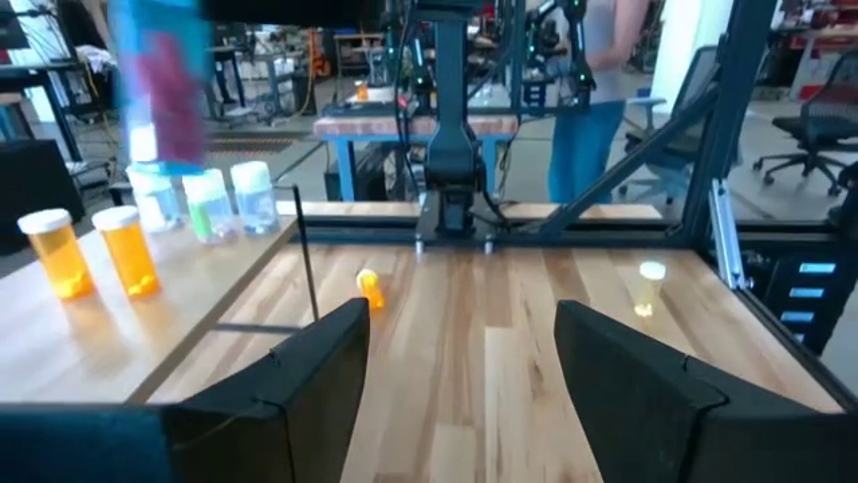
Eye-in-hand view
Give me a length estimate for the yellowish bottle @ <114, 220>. roughly 7 cm
